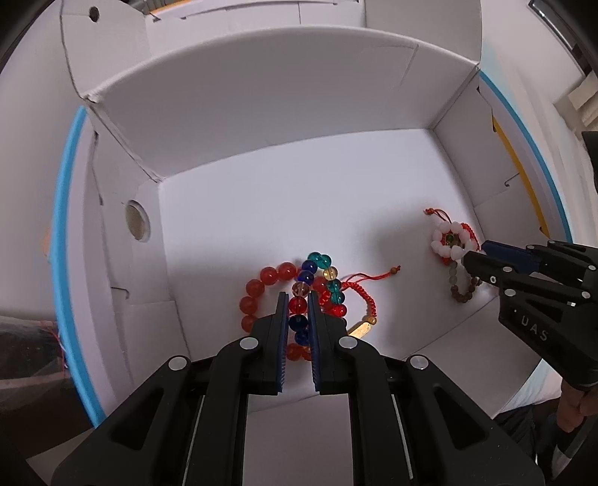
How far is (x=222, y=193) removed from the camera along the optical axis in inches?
7.41

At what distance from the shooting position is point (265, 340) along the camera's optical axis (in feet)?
0.27

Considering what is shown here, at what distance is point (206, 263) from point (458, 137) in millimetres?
295

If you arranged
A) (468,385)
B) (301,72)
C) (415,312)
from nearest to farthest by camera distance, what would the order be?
(468,385) → (301,72) → (415,312)

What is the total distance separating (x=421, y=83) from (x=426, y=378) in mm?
229

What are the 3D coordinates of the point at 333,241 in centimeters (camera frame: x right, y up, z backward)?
(3.0, 0.4, -18.6)

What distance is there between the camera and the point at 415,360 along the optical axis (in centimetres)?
6.0

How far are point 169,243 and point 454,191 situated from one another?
0.964ft

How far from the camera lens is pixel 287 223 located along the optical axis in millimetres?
186

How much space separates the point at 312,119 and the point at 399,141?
4.19 inches

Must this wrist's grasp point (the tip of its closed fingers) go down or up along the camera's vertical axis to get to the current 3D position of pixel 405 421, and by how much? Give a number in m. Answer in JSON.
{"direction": "down", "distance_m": 0.019}

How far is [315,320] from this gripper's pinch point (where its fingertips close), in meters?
0.04

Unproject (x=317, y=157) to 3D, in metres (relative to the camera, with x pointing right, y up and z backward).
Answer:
(0.020, 0.082, -0.203)

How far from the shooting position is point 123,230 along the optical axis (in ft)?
0.38

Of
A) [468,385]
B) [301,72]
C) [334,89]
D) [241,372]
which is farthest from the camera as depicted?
[334,89]

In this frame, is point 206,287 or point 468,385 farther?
point 206,287

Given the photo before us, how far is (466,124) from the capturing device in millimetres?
174

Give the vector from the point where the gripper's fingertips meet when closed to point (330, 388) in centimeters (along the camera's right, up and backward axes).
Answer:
(1.1, -1.0, 6.9)

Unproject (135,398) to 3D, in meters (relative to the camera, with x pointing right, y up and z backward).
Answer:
(-0.046, -0.044, -0.042)

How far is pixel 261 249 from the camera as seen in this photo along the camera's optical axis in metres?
0.18

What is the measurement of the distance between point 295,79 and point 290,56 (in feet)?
0.07

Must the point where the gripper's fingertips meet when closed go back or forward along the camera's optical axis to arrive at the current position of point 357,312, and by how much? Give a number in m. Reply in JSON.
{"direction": "forward", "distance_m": 0.043}

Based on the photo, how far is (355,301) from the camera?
176 millimetres

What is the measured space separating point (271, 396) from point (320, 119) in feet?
0.78

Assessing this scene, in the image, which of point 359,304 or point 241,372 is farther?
point 359,304

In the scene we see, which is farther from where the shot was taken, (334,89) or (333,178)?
(333,178)

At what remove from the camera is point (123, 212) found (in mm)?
121
